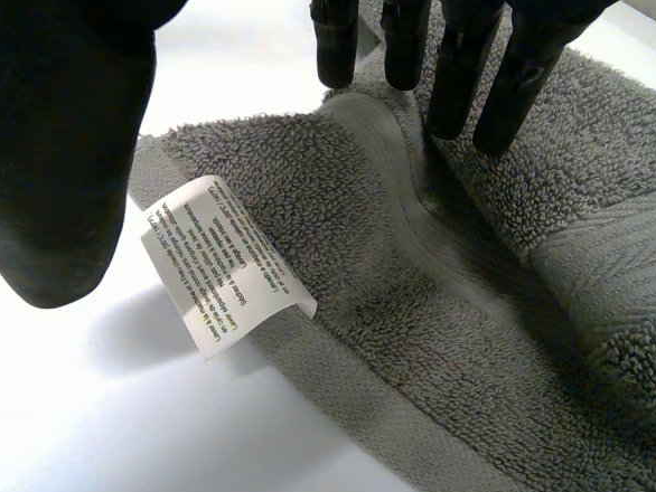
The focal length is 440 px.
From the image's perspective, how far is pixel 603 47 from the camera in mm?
496

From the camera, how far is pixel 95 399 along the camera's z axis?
126 millimetres

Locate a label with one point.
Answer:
(225, 262)

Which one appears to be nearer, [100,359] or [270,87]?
[100,359]

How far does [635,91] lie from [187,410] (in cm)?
19.8

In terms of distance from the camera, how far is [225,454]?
0.412ft

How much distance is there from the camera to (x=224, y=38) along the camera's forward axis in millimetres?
249

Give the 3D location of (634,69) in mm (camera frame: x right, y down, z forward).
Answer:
(327, -189, 475)

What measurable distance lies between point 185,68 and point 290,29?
75 millimetres

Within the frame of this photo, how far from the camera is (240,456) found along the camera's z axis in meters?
0.13

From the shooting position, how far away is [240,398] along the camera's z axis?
0.14 meters

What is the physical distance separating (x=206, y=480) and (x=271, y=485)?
0.060 feet

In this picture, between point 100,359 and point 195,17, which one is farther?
point 195,17

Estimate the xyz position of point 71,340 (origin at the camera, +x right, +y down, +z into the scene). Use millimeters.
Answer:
(-79, 29, 133)

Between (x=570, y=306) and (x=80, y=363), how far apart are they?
161 millimetres

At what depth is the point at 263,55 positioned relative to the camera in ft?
0.81

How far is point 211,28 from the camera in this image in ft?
0.82
